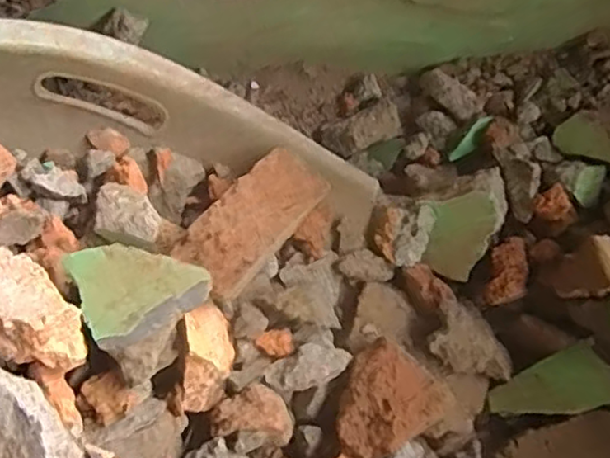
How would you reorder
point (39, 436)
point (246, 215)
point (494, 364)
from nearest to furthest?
point (39, 436)
point (246, 215)
point (494, 364)

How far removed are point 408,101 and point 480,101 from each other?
0.181 feet

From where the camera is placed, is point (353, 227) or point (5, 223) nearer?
point (5, 223)

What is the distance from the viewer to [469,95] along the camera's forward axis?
48.8 cm

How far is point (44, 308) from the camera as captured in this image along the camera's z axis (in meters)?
0.363

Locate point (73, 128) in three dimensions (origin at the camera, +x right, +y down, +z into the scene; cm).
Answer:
(-16.5, -7.2, 46.0)

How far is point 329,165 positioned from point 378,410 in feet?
0.563

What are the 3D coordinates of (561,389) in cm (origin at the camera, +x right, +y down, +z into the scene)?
(16.3, 10.2, 44.1)

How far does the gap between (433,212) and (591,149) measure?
0.355 feet

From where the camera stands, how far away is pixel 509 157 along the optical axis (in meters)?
0.460

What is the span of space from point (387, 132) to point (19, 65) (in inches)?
10.32

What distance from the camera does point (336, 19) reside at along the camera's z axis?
0.454 meters

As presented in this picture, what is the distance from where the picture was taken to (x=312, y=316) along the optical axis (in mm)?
438

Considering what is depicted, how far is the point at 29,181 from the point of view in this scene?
1.487ft

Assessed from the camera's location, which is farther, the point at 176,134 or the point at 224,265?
the point at 176,134

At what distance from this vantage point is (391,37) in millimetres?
475

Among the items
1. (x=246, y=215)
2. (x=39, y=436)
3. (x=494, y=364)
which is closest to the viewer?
(x=39, y=436)

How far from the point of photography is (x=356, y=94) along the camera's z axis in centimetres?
50.6

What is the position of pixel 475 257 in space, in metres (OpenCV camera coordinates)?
(0.115, 0.019, 0.464)

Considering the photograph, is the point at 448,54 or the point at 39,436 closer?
the point at 39,436

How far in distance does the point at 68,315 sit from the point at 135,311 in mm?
39

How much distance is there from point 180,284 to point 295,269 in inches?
4.69

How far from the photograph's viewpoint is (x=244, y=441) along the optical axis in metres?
0.404
